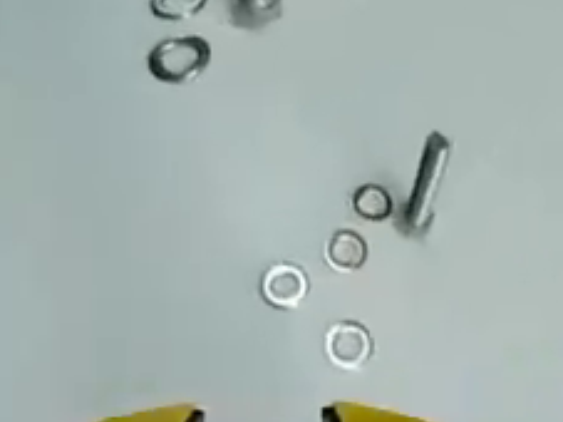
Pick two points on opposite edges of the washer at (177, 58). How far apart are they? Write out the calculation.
Physical size ≈ 3.4 cm
Endpoints: (152, 72), (207, 44)
Size in pixels = sqrt((207 - 152)^2 + (72 - 44)^2) = 62 px
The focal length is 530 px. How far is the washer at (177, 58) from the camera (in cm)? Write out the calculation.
Distance = focal length * physical size / size in pixels = 530 * 3.4 / 62 = 29.1 cm
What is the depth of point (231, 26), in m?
0.294
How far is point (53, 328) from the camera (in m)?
0.209
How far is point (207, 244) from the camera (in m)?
0.224
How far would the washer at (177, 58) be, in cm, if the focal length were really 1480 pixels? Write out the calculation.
Distance = focal length * physical size / size in pixels = 1480 * 3.4 / 62 = 81.2 cm
